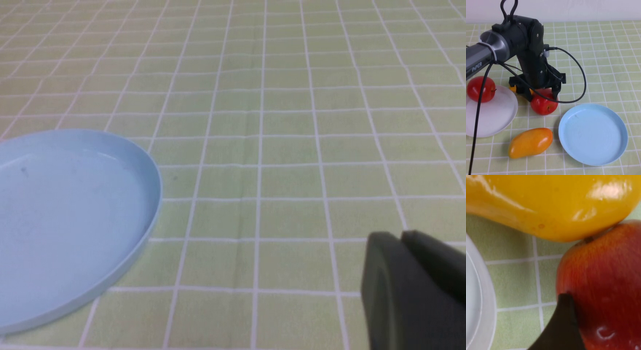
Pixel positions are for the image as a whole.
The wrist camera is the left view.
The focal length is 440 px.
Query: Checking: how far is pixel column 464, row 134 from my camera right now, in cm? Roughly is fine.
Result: 37
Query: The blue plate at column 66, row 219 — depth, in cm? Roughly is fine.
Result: 33
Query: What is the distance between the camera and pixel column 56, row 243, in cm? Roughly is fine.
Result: 31
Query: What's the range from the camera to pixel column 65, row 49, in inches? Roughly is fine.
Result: 22
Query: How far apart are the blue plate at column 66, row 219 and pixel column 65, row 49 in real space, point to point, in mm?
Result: 314
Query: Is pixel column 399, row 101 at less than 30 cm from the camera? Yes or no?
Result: No
